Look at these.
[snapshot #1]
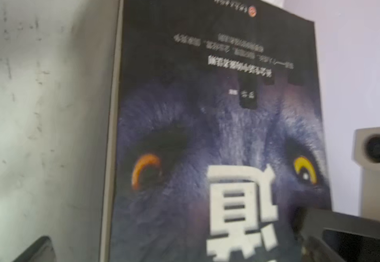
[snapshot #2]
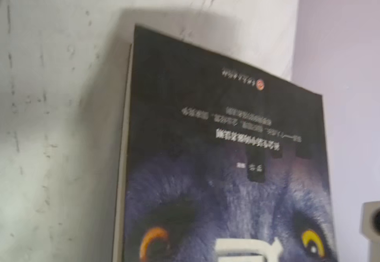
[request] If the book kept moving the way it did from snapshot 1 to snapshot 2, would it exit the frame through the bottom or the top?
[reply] the bottom
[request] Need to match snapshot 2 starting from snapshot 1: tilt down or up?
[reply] up
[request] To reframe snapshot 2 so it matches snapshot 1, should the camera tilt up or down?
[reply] down
